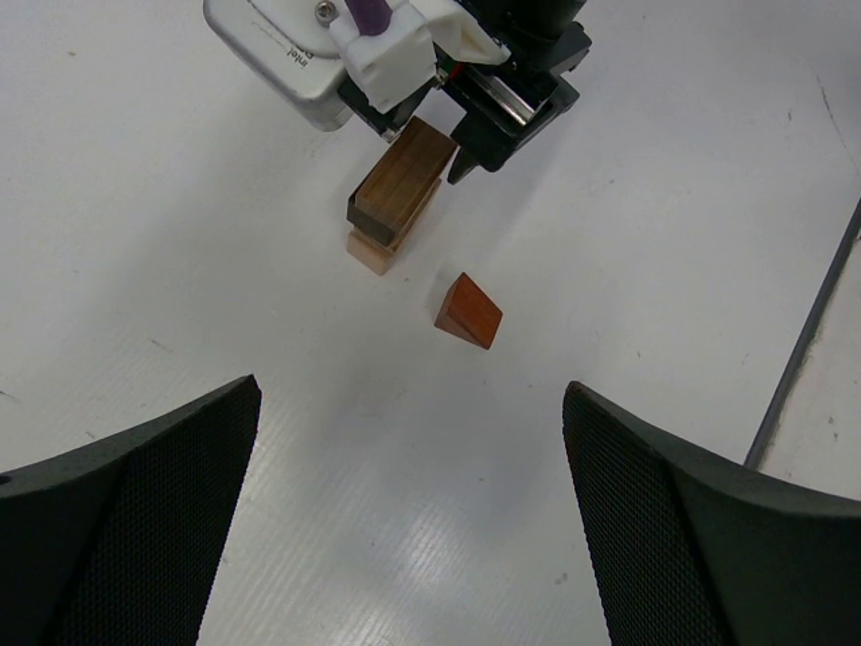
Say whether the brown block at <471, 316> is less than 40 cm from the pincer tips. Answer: Yes
